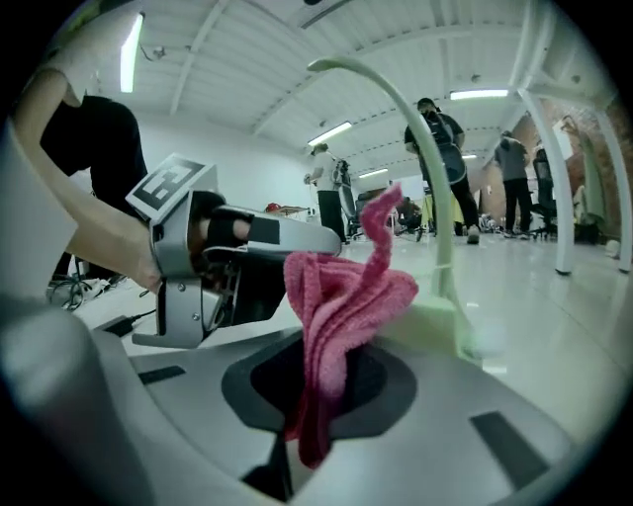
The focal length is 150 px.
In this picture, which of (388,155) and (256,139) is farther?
(388,155)

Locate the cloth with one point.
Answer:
(341, 296)

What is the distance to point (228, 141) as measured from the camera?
2.43m

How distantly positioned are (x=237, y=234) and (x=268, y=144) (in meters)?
4.30

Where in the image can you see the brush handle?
(430, 168)

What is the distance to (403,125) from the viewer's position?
282.2 centimetres

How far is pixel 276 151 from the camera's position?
11.006 ft

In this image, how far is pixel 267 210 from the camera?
313.6 centimetres

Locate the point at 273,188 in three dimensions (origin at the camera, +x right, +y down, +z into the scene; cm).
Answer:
(-114.6, -160.1, 337.5)

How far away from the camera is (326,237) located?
0.12 m

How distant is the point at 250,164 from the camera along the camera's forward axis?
2880 millimetres

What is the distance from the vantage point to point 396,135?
3323 mm

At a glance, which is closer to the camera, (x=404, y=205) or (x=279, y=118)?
(x=279, y=118)

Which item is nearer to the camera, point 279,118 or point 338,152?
point 279,118

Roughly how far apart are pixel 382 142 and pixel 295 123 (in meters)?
2.65

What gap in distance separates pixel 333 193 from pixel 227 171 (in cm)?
230.4

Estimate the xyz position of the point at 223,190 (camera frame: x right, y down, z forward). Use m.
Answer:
(-1.917, -1.255, 2.505)

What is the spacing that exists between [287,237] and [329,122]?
164.13 inches

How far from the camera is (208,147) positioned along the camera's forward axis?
2140 mm
